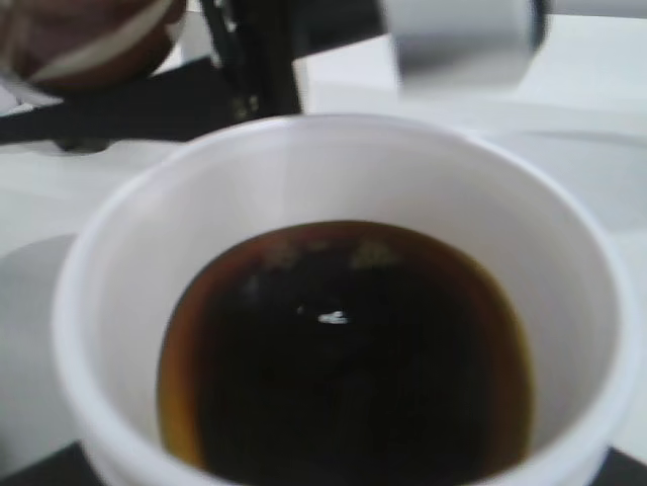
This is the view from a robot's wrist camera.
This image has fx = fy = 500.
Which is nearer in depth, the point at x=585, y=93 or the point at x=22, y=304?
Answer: The point at x=22, y=304 is in front.
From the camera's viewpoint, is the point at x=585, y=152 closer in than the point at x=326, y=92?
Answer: yes
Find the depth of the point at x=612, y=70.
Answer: Maybe 404 mm.
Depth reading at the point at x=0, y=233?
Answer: I'd estimate 264 mm.
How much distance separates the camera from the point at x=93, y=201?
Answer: It's about 290 mm away.
